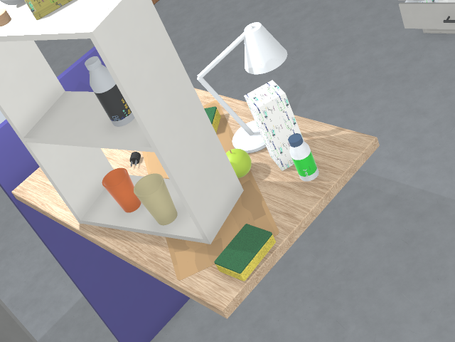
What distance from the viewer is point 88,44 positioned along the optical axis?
4.472 metres

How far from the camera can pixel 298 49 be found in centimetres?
359.4

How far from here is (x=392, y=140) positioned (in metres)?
2.879

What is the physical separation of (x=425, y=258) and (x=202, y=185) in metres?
1.102

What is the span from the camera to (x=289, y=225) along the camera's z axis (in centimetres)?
157.8

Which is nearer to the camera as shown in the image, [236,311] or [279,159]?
[279,159]

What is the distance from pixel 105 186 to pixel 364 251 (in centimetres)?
110.7

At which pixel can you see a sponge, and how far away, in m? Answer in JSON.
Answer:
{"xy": [244, 251], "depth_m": 1.524}

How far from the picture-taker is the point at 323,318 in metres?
2.385

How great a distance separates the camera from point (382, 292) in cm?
237.4

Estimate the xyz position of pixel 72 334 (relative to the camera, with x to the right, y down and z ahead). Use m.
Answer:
(-0.560, 0.591, 2.738)

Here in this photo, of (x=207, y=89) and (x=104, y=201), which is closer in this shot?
(x=207, y=89)

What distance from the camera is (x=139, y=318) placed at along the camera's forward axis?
99.01 inches

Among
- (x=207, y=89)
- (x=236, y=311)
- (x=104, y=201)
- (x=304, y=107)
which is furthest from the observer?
(x=304, y=107)

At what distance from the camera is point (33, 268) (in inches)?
122.09

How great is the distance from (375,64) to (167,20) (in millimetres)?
1496

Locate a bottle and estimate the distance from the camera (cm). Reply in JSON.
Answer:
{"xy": [303, 158], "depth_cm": 161.6}

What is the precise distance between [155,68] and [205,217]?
1.142 ft

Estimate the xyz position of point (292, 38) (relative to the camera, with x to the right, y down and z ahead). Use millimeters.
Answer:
(318, -648, 3689)
